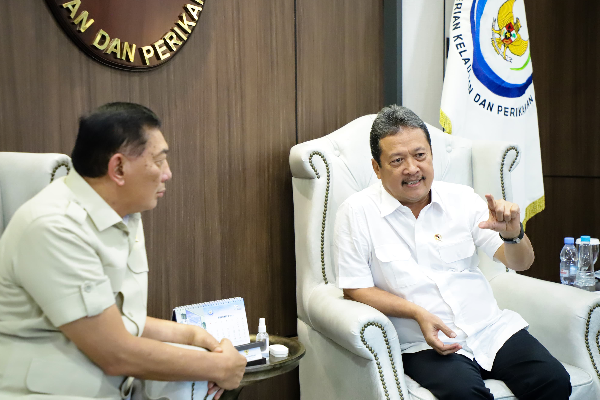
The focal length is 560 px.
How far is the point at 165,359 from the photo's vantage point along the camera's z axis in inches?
49.5

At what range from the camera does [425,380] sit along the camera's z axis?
1.74 meters

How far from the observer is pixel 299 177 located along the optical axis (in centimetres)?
235

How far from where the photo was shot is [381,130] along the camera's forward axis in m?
2.00

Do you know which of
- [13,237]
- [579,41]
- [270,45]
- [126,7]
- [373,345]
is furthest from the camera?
[579,41]

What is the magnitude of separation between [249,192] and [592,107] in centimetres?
257

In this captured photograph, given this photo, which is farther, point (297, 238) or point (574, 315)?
point (297, 238)

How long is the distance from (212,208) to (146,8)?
2.73ft

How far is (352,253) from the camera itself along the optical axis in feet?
6.37

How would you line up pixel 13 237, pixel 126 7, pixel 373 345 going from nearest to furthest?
pixel 13 237 → pixel 373 345 → pixel 126 7

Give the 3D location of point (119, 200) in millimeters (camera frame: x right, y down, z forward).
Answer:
(-423, 2, 1305)

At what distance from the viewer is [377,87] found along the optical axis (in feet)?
9.45

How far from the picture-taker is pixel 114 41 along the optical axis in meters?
2.06

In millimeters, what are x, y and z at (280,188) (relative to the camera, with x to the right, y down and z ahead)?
(-89, -54, 2582)

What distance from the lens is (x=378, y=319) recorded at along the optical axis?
173 cm

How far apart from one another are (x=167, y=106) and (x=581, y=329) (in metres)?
1.73

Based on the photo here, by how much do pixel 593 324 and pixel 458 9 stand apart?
1.67m

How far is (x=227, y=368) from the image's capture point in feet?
4.44

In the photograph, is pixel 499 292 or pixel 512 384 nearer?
pixel 512 384

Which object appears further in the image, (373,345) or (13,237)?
(373,345)

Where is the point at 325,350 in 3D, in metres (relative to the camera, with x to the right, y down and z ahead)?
(0.10, 0.57, 2.09)

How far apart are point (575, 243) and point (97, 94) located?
268 cm

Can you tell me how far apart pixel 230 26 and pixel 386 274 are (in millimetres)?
1244
